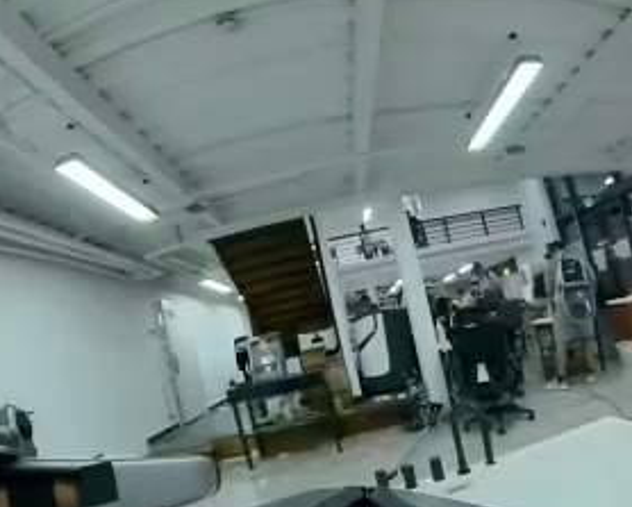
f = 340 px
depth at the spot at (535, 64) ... 1.80 metres
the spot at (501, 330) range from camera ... 2.37 metres
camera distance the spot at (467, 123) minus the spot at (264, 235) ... -1.47 metres
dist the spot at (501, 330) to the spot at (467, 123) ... 1.97 metres
